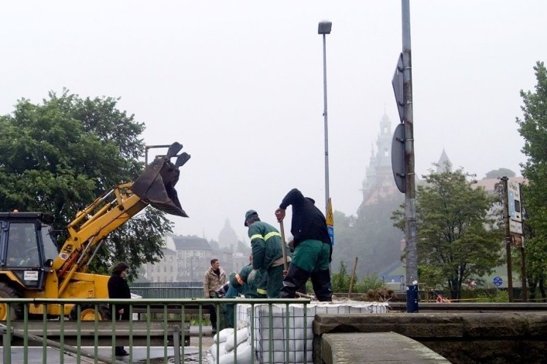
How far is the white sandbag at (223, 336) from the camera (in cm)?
774.6
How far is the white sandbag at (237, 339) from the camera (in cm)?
714.1
